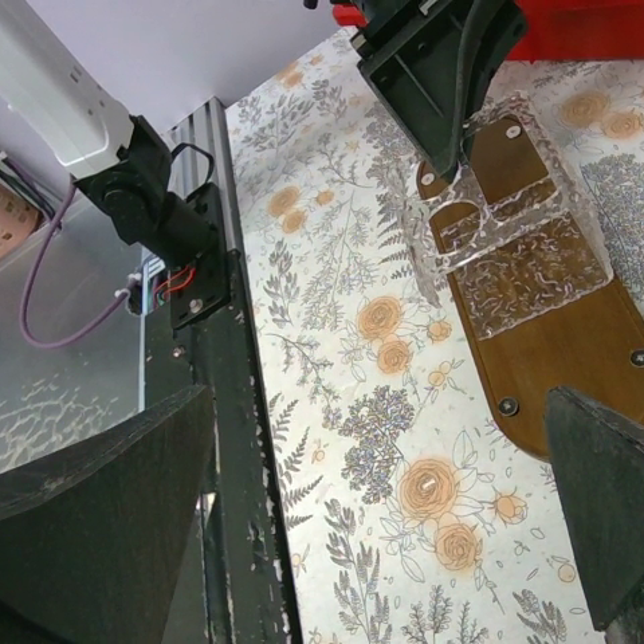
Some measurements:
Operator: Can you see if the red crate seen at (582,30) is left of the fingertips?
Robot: No.
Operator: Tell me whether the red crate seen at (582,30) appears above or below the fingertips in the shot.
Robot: The red crate seen at (582,30) appears above the fingertips in the shot.
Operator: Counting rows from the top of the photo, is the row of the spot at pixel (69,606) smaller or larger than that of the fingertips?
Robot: The row number is larger for the spot at pixel (69,606).
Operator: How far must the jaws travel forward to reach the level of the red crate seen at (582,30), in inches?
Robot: 15.7 inches or so.
